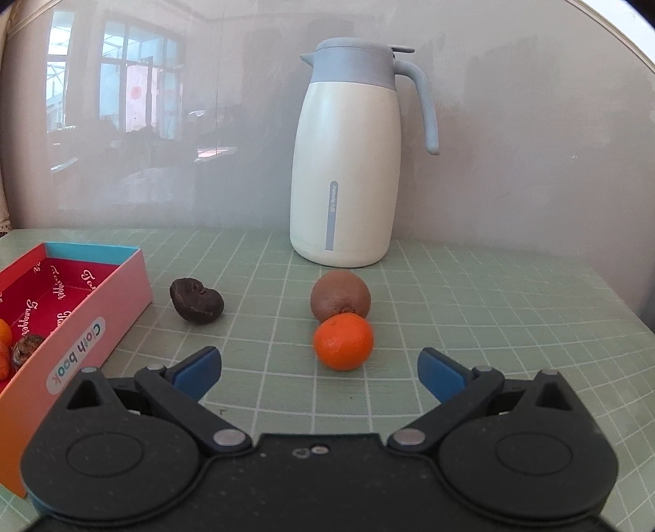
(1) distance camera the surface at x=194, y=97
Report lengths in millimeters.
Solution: Approximately 369 millimeters.
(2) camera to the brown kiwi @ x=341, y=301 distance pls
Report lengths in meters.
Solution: 0.229 meters from the camera.
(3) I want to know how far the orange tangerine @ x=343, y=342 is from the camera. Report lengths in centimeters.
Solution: Roughly 19.6 centimeters.
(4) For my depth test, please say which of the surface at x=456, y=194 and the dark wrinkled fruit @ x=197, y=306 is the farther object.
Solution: That would be the surface at x=456, y=194.
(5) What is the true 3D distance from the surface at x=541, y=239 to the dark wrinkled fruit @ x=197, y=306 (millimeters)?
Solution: Looks like 548 millimeters.
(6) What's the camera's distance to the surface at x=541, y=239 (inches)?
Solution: Maybe 17.4 inches.
